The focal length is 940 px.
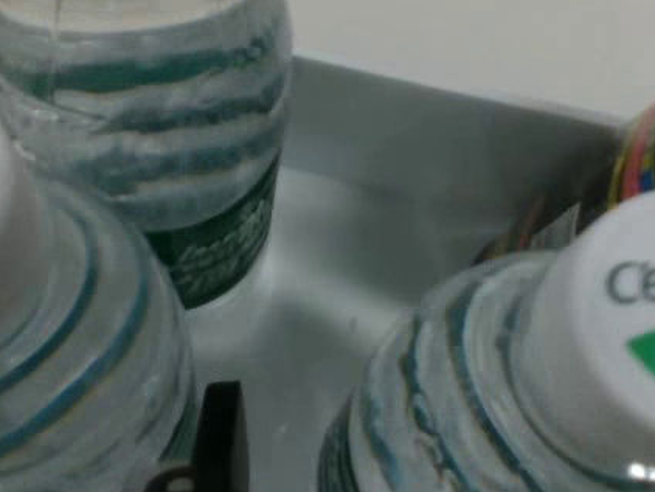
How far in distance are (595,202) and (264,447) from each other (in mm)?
127

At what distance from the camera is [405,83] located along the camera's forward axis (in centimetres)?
23.6

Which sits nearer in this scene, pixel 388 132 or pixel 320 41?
pixel 388 132

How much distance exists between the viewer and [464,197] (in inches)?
11.78

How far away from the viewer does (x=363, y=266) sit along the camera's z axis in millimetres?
304

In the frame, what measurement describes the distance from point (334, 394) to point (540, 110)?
109 mm

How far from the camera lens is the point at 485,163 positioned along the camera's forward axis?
0.273m

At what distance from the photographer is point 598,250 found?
0.372 ft

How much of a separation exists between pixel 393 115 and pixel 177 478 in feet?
0.469

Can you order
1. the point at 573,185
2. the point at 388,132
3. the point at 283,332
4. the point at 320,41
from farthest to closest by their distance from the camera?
the point at 320,41, the point at 283,332, the point at 388,132, the point at 573,185

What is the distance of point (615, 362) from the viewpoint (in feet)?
0.361

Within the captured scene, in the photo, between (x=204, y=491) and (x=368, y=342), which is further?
(x=368, y=342)

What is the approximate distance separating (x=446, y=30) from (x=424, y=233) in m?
0.079

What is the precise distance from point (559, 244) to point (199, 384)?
11.7 centimetres

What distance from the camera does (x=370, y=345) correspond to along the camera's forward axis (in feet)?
0.975

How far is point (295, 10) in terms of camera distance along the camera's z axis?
334 mm

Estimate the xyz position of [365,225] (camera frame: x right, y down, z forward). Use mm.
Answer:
(12, -7, 307)

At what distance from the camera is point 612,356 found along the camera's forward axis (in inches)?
4.33

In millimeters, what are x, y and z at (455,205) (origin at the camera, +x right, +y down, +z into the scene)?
(41, -13, 305)

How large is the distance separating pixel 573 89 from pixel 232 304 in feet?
0.490

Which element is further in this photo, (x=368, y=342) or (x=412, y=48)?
(x=412, y=48)

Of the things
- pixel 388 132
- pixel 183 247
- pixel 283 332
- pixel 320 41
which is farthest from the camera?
pixel 320 41

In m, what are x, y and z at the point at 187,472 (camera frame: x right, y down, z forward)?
(-0.021, 0.034, 0.137)
